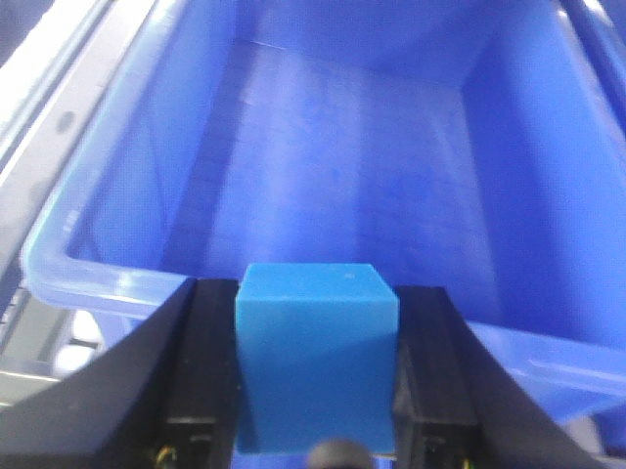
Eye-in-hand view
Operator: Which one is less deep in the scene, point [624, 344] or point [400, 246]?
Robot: Point [624, 344].
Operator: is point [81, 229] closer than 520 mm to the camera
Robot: Yes.
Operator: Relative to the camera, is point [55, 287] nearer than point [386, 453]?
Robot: No.
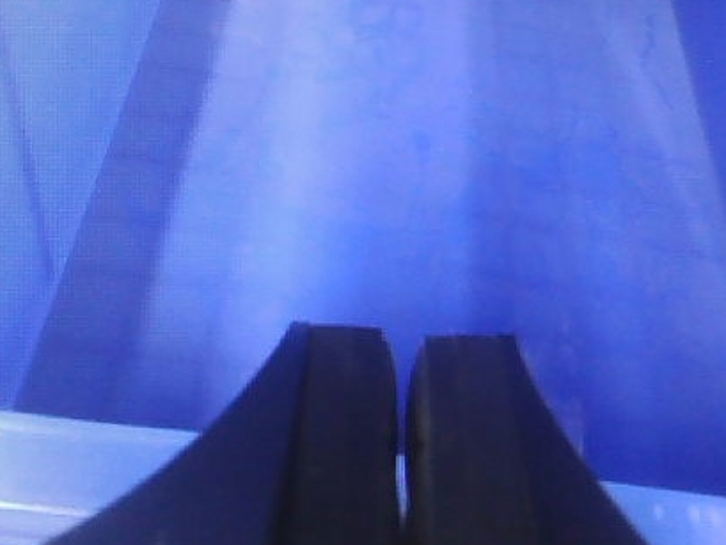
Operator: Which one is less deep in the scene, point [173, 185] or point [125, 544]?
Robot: Point [125, 544].
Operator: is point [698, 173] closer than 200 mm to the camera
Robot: No.
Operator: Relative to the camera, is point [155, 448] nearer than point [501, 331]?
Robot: Yes.
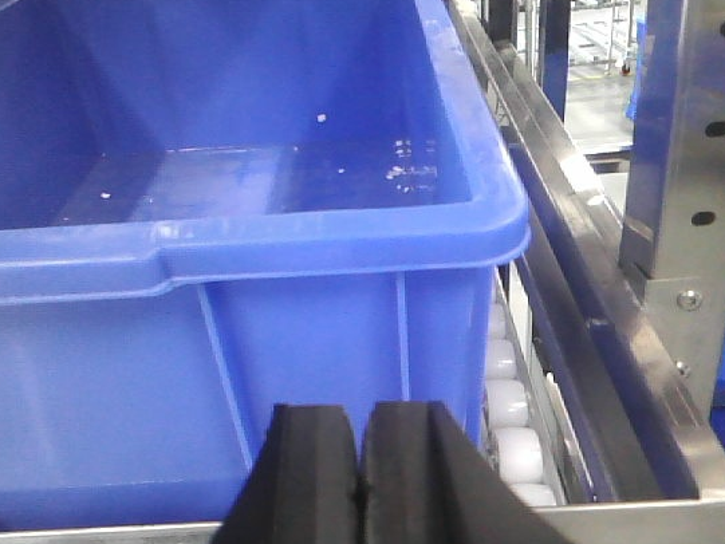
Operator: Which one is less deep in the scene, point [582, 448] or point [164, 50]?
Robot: Point [582, 448].
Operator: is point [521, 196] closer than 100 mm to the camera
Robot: No.
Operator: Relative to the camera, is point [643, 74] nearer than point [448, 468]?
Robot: No.
